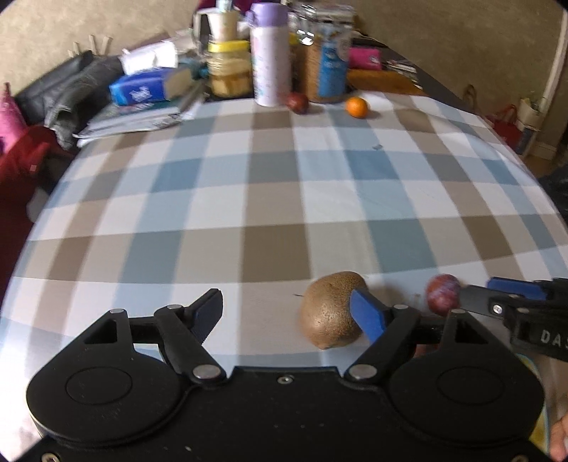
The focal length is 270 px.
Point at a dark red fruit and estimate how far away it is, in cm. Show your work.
Position in the image: (297, 103)
Opposite edges: (287, 100), (309, 106)
Size in pixels = √((309 − 287)² + (106 − 100)²) = 23 px
True size ≈ 3.7 cm
Depth = focal length × true size / size in pixels = 270 × 3.7 / 23 = 43.4 cm
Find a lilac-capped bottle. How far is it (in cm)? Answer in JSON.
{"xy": [269, 53], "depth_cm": 36.3}
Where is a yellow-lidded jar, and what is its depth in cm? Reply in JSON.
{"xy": [229, 67], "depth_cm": 42.1}
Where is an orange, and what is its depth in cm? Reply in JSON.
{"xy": [356, 106], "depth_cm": 39.6}
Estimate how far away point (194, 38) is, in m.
0.630
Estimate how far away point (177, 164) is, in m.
0.342
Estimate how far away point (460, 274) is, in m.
0.227
